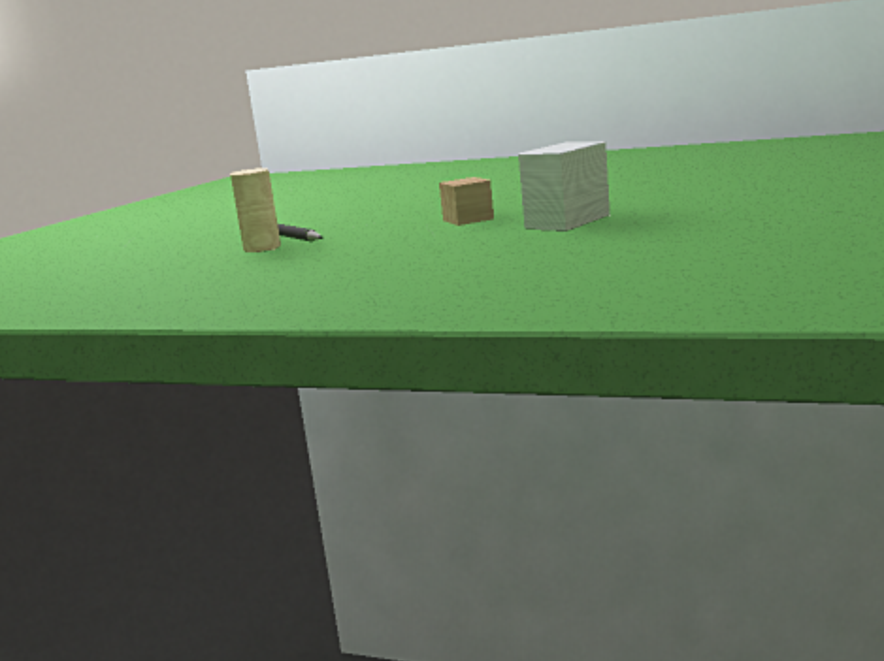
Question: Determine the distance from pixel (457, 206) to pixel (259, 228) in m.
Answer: 0.146

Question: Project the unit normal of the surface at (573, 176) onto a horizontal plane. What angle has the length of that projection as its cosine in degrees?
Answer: 0

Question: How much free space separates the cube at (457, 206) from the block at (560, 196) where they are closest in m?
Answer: 0.049

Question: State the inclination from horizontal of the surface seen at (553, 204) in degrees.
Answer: 90

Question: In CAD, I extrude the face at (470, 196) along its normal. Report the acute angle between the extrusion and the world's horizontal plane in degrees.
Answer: 0

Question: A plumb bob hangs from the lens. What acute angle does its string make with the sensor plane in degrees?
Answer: 18

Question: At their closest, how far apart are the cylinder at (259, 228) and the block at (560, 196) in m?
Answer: 0.182

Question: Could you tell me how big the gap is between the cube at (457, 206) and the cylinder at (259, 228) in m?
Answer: 0.126

